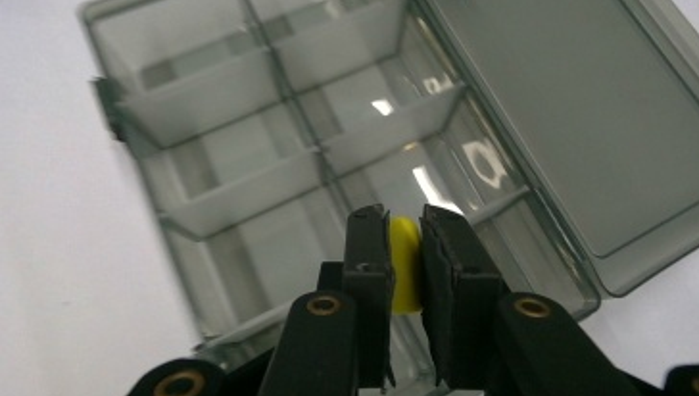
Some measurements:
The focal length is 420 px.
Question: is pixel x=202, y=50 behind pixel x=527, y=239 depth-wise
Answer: yes

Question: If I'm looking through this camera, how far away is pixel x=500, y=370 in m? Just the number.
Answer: 0.062

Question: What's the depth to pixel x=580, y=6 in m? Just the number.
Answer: 0.223

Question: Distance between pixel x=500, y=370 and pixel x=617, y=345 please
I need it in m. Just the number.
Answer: 0.155

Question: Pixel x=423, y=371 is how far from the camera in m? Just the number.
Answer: 0.167

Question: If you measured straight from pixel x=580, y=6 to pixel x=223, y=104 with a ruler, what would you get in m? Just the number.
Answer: 0.194

